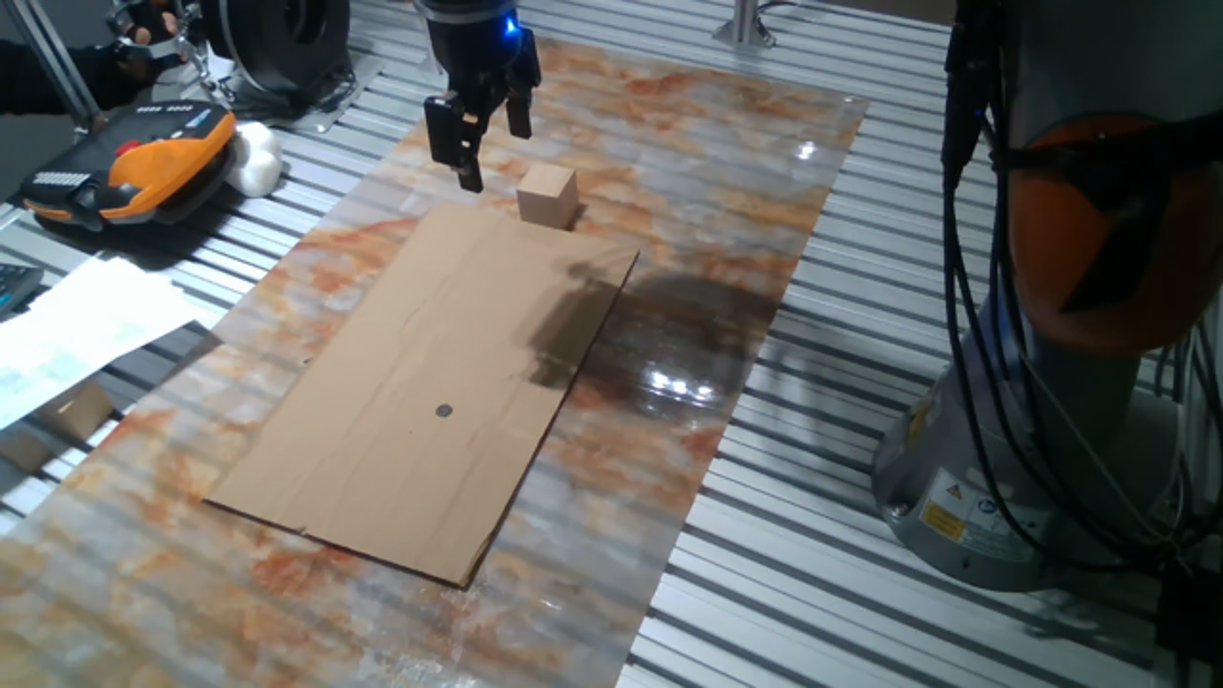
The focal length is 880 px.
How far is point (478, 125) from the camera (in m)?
0.759
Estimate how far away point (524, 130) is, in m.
0.854
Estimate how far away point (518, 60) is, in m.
0.816
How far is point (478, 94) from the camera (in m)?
0.752
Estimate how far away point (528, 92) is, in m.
0.824
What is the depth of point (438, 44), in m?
0.719
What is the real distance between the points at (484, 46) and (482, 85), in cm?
4.7
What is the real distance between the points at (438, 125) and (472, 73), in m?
0.052
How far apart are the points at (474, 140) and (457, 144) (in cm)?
2.7
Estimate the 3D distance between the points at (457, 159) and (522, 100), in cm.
11.5
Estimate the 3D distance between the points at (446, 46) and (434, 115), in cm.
5.6
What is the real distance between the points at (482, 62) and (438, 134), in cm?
7.1
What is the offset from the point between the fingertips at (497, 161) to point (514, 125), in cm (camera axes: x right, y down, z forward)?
1.4, -3.9, 1.8
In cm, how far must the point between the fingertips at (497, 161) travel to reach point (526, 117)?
5.1
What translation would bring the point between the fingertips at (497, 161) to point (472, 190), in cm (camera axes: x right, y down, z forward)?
-1.8, 3.4, -3.8
